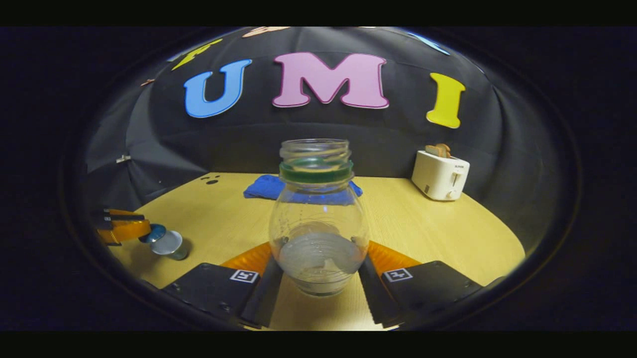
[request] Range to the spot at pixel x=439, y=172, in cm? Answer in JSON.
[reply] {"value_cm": 41.2}
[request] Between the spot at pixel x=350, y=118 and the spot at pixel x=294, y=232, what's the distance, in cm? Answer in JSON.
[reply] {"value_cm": 58.7}
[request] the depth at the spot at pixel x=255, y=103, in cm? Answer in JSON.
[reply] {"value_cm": 52.0}
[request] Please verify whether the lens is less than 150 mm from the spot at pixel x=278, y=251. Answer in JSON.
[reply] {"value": true}
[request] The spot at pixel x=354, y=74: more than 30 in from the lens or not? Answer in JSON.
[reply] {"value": false}
